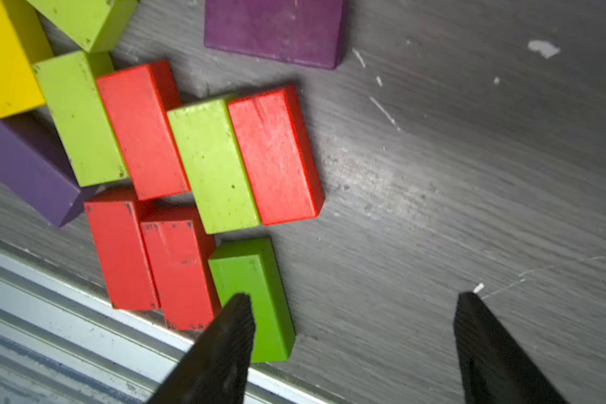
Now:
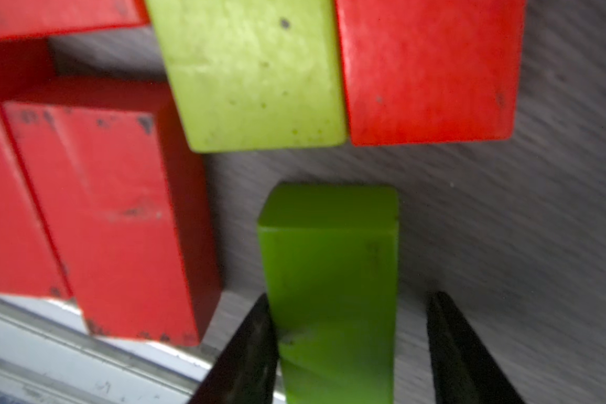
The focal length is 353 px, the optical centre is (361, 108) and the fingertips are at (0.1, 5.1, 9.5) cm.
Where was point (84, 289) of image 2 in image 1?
[166, 303]
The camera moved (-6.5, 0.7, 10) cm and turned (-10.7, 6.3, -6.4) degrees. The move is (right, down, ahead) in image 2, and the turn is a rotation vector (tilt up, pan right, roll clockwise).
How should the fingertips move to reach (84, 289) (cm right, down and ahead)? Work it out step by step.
Match in image 1: (166, 303)
Lens distortion: small, but non-square pixels can throw off triangulation
Depth ≈ 8.0 cm
Right of the camera ≈ -6.3 cm
Down from the camera ≈ 3.8 cm
Offset = (right, down, depth) - fingertips = (-6.3, 3.8, 8.0) - (0.1, 5.1, 9.5) = (-6.4, -1.3, -1.5) cm
Between the fingers? no
